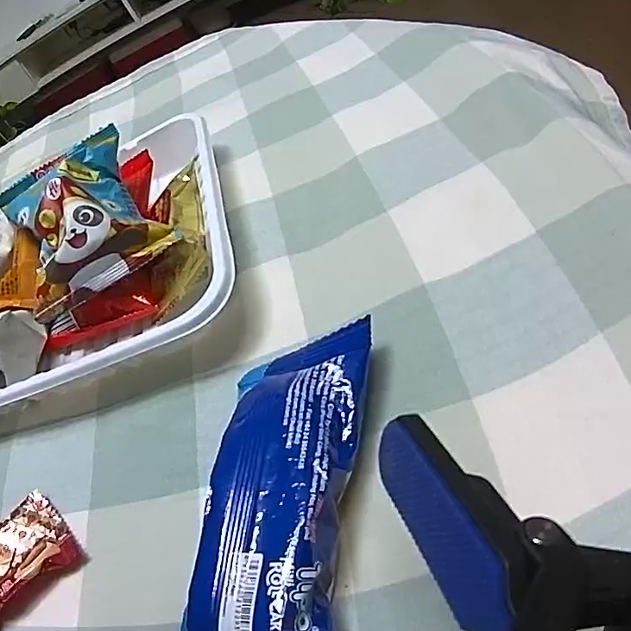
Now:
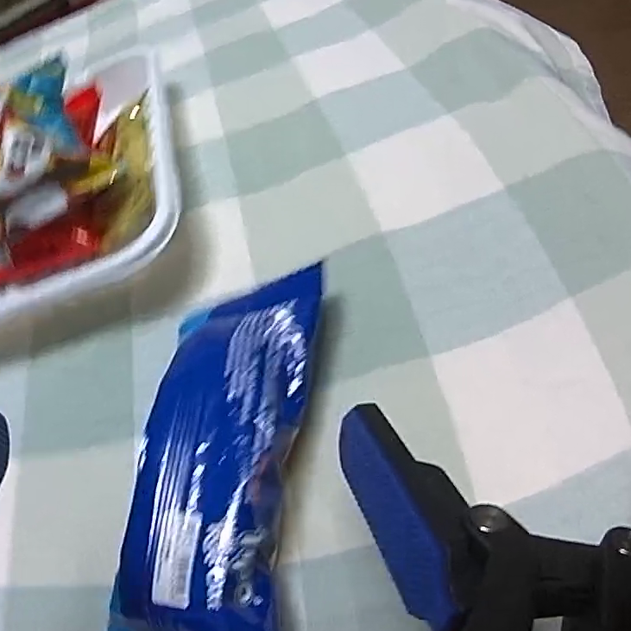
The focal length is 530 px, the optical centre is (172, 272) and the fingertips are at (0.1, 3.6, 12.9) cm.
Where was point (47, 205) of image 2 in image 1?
[109, 271]
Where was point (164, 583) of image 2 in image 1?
[229, 616]
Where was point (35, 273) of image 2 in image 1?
[98, 335]
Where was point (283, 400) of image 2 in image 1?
[337, 446]
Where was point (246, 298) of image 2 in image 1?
[299, 352]
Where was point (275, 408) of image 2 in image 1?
[329, 454]
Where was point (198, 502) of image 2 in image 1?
[260, 542]
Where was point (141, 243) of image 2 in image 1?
[200, 305]
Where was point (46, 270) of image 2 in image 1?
[108, 332]
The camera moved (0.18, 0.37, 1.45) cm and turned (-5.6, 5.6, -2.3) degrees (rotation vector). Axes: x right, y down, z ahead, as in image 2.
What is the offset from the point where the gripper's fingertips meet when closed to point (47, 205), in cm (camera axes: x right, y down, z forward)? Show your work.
Match in image 1: (109, 271)
Lens distortion: too large to triangulate
Depth ~ 23.0 cm
Right of the camera ~ -5.6 cm
Down from the camera ~ -3.0 cm
From the fingertips = (right, down, depth) - fingertips = (-5.6, -3.0, 23.0) - (0.1, 3.6, 12.9) = (-5.7, -6.6, 10.1) cm
Between the fingers? no
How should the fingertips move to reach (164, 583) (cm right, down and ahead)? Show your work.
Match in image 1: (229, 616)
Lens distortion: too large to triangulate
Depth ~ 11.4 cm
Right of the camera ~ -0.2 cm
Down from the camera ~ 7.6 cm
From the fingertips = (right, down, depth) - fingertips = (-0.2, 7.6, 11.4) - (0.1, 3.6, 12.9) = (-0.3, 4.0, -1.5) cm
Between the fingers? no
